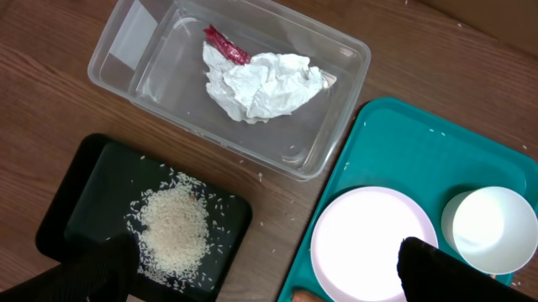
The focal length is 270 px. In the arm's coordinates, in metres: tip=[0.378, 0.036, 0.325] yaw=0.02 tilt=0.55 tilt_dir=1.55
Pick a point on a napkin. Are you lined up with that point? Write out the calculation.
Napkin: pixel (262, 84)
Where the gripper would land: (262, 192)
Gap right in the picture ≈ -0.002 m
Gap up in the picture ≈ 0.155 m
Picture right, in the arm's axes = (cos(yaw), sin(yaw)) = (cos(0.02), sin(0.02)) = (1.000, 0.020)
Picture up, in the arm's axes = (-sin(yaw), cos(yaw)) = (-0.020, 1.000)
Move = gap right × picture right + gap up × picture up = -0.002 × (1.000, 0.020) + 0.155 × (-0.020, 1.000) = (-0.005, 0.155) m
Goal = tip + move = (0.378, 0.036) + (-0.005, 0.155) = (0.373, 0.191) m
Distance to move = √((-0.005)² + 0.155²) = 0.155 m
Lined up (within 0.02 m)? 0.155 ≥ 0.02, so no
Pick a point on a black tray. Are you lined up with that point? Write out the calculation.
Black tray: pixel (92, 175)
Where the gripper would land: (262, 192)
Gap right in the picture ≈ -0.265 m
Gap up in the picture ≈ 0.021 m
Picture right, in the arm's axes = (cos(yaw), sin(yaw)) = (cos(0.02), sin(0.02)) = (1.000, 0.020)
Picture up, in the arm's axes = (-sin(yaw), cos(yaw)) = (-0.020, 1.000)
Move = gap right × picture right + gap up × picture up = -0.265 × (1.000, 0.020) + 0.021 × (-0.020, 1.000) = (-0.265, 0.016) m
Goal = tip + move = (0.378, 0.036) + (-0.265, 0.016) = (0.113, 0.052) m
Distance to move = √((-0.265)² + 0.016²) = 0.265 m
Lined up (within 0.02 m)? 0.265 ≥ 0.02, so no
